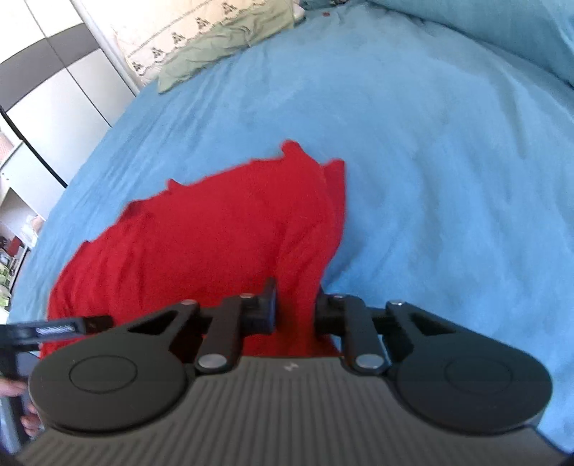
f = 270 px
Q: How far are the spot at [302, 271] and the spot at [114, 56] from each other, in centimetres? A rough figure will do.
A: 191 centimetres.
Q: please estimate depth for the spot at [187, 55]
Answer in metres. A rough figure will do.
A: 0.81 metres.
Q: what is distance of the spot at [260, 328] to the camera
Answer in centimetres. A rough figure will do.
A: 9 centimetres.
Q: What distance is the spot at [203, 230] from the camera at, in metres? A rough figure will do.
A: 0.20 metres.
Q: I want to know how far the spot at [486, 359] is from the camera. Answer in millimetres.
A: 48 millimetres.
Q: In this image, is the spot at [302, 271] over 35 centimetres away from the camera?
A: No.
